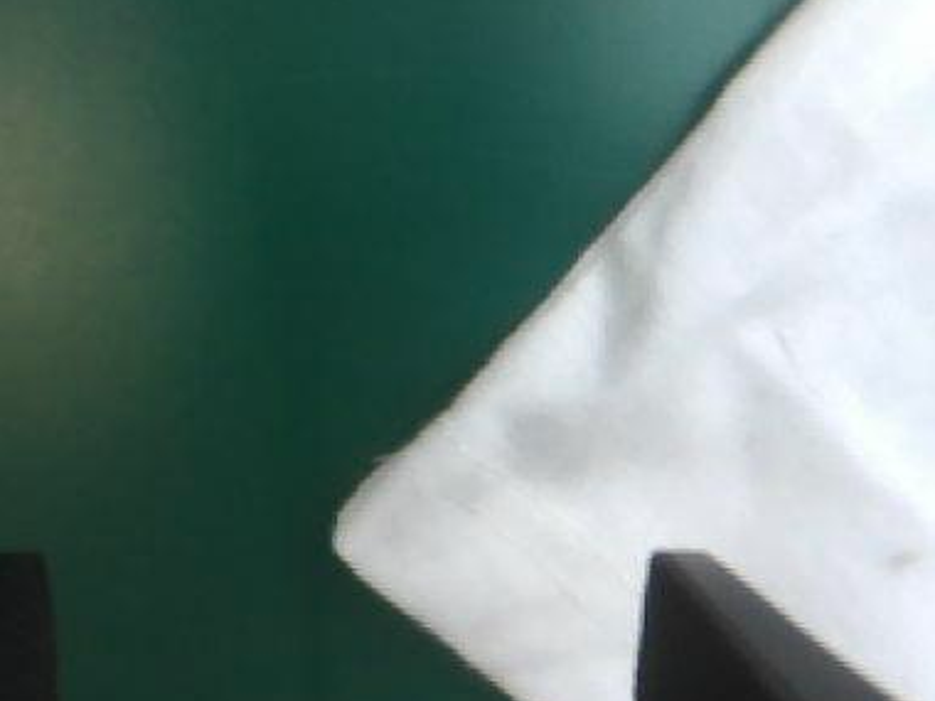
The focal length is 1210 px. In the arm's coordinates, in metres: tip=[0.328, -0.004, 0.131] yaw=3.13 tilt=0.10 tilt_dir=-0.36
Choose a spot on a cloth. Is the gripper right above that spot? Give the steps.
Cloth: at (803, 377)
Going straight down, the gripper lands at: (385, 433)
Gap right in the image ≈ 0.055 m
Gap up in the image ≈ 0.009 m
Image right, in the arm's axes = (cos(yaw), sin(yaw)) = (cos(3.13), sin(3.13)) = (-1.000, 0.012)
Image up, in the arm's axes = (-sin(yaw), cos(yaw)) = (-0.012, -1.000)
Move = gap right * image right + gap up * image up = 0.055 * (-1.000, 0.012) + 0.009 * (-0.012, -1.000) = (-0.055, -0.008) m
Target = tip + move = (0.328, -0.004) + (-0.055, -0.008) = (0.273, -0.012) m
Length of the move = sqrt((-0.055)^2 + (-0.008)^2) = 0.056 m
Lined up (within 0.02 m)? 0.056 >= 0.02, so no
